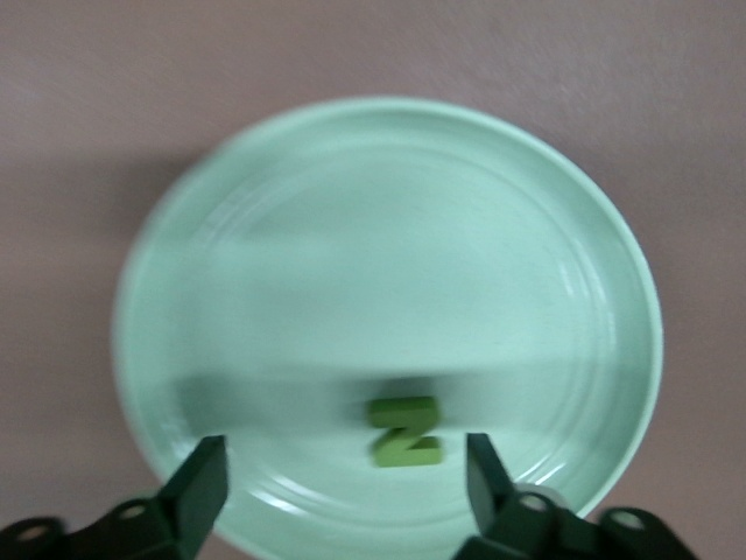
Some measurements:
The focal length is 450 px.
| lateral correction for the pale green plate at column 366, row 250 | 0.3 in right |
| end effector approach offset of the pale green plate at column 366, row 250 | 0.6 in |
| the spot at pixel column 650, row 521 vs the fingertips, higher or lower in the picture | lower |
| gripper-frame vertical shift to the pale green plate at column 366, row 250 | 2.8 in up |
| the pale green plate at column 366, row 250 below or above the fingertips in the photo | above |
